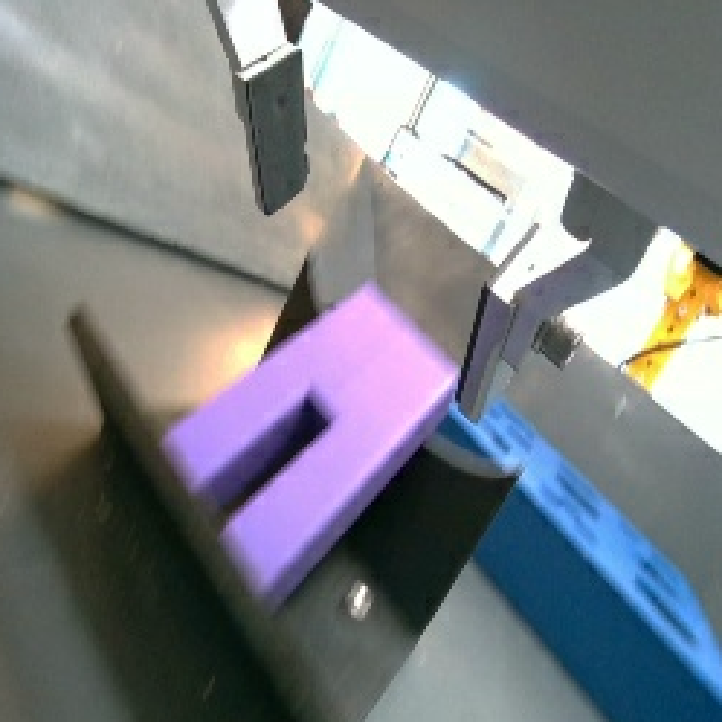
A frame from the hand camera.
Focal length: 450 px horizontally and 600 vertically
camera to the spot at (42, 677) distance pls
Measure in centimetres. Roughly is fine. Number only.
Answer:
10
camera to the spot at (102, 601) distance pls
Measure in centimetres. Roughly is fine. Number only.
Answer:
12
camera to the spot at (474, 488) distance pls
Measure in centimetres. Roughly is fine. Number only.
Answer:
18
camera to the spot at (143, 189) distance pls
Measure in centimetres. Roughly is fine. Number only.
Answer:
32
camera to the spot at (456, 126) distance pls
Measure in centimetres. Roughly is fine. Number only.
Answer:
267
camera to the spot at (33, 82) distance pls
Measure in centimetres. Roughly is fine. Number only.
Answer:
26
